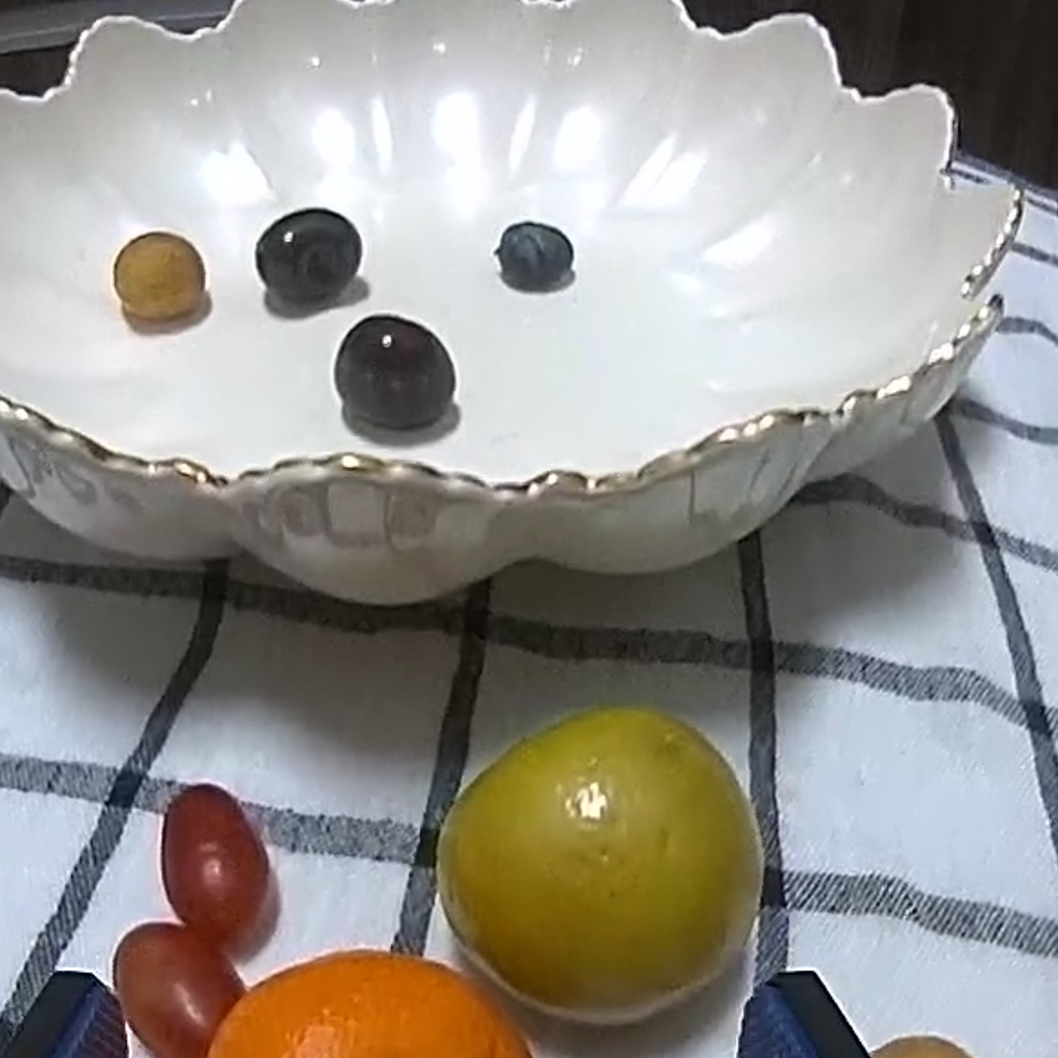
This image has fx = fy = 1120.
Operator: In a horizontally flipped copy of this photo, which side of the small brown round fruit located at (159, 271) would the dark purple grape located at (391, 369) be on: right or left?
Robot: left
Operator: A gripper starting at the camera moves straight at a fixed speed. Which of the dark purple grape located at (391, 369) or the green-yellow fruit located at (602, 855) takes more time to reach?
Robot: the dark purple grape
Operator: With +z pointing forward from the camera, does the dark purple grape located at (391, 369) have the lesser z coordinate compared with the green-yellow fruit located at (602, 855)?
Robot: no
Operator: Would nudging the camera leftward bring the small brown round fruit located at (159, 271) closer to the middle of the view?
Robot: yes
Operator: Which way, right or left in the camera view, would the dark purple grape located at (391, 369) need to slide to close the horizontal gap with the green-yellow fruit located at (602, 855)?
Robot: right
